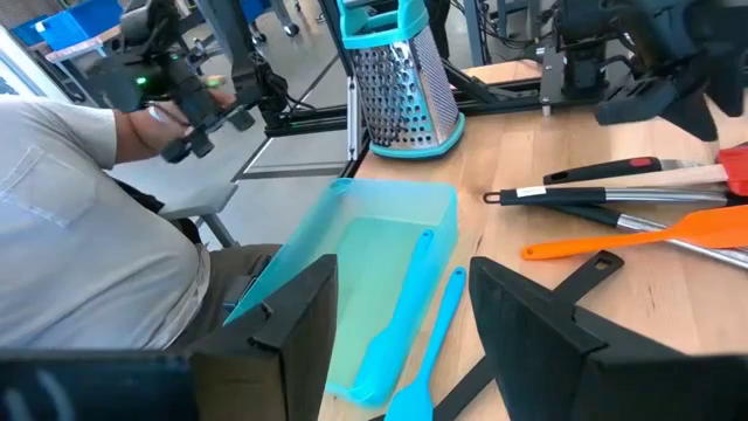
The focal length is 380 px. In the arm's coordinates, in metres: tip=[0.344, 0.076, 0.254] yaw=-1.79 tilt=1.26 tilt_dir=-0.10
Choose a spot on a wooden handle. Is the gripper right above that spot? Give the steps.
Wooden handle: at (705, 174)
Spot straight below the gripper: below the picture
Error right in the picture ≈ 0.268 m
Error up in the picture ≈ 0.250 m
Picture right, in the arm's axes = (cos(yaw), sin(yaw)) = (cos(-1.79), sin(-1.79)) = (-0.217, -0.976)
Picture up, in the arm's axes = (-sin(yaw), cos(yaw)) = (0.976, -0.217)
Move = error right × picture right + error up × picture up = 0.268 × (-0.217, -0.976) + 0.250 × (0.976, -0.217) = (0.186, -0.316) m
New position = tip + move = (0.344, 0.076) + (0.186, -0.316) = (0.530, -0.240) m
Distance to move = √(0.186² + (-0.316)²) = 0.367 m
Lined up (within 0.02 m)? 0.367 ≥ 0.02, so no
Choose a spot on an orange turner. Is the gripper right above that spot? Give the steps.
Orange turner: at (713, 228)
Spot straight below the gripper: below the picture
Error right in the picture ≈ 0.237 m
Error up in the picture ≈ 0.186 m
Picture right, in the arm's axes = (cos(yaw), sin(yaw)) = (cos(-1.79), sin(-1.79)) = (-0.217, -0.976)
Picture up, in the arm's axes = (-sin(yaw), cos(yaw)) = (0.976, -0.217)
Move = error right × picture right + error up × picture up = 0.237 × (-0.217, -0.976) + 0.186 × (0.976, -0.217) = (0.130, -0.272) m
New position = tip + move = (0.344, 0.076) + (0.130, -0.272) = (0.474, -0.196) m
Distance to move = √(0.130² + (-0.272)²) = 0.301 m
Lined up (within 0.02 m)? 0.301 ≥ 0.02, so no
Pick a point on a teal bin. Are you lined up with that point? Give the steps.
Teal bin: at (382, 222)
Spot straight below the gripper: below the picture
Error right in the picture ≈ -0.089 m
Error up in the picture ≈ 0.329 m
Picture right, in the arm's axes = (cos(yaw), sin(yaw)) = (cos(-1.79), sin(-1.79)) = (-0.217, -0.976)
Picture up, in the arm's axes = (-sin(yaw), cos(yaw)) = (0.976, -0.217)
Move = error right × picture right + error up × picture up = -0.089 × (-0.217, -0.976) + 0.329 × (0.976, -0.217) = (0.340, 0.015) m
New position = tip + move = (0.344, 0.076) + (0.340, 0.015) = (0.684, 0.091) m
Distance to move = √(0.340² + 0.015²) = 0.340 m
Lined up (within 0.02 m)? 0.340 ≥ 0.02, so no
